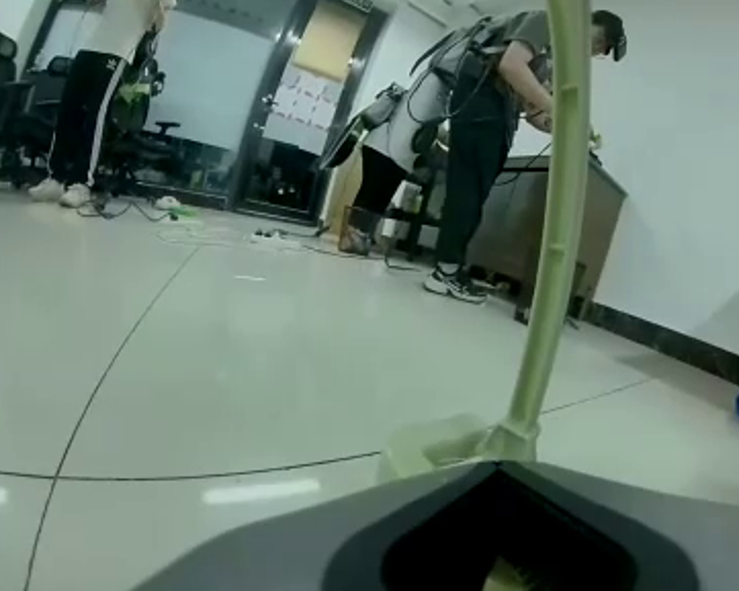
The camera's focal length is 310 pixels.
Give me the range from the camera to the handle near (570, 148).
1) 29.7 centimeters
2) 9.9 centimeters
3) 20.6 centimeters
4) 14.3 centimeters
2
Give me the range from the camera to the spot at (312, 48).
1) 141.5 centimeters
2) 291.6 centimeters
2
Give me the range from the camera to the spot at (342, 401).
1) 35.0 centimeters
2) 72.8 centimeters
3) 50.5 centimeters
1
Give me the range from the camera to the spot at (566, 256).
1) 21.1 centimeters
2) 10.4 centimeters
2
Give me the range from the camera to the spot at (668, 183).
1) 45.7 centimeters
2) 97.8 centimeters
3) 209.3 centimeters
2
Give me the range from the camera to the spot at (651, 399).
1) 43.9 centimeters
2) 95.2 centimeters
1
